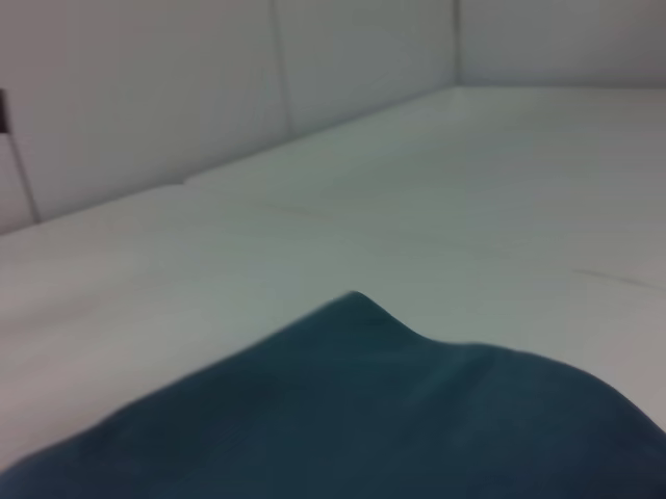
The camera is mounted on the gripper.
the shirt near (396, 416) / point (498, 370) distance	2.6 in
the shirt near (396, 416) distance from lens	12.5 in
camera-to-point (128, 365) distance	16.0 in
